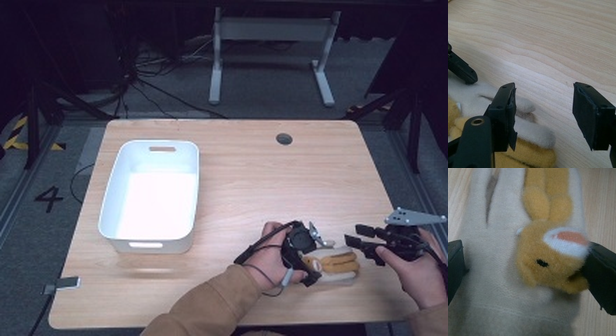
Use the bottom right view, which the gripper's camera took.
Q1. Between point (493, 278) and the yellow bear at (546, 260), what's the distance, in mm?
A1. 27 mm

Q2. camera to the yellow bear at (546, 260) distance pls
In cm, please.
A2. 7.2 cm

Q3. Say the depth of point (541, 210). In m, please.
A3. 0.100 m

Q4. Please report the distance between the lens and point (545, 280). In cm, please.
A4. 7.1 cm

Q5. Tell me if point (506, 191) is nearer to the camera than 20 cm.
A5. Yes

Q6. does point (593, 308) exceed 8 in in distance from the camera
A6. No

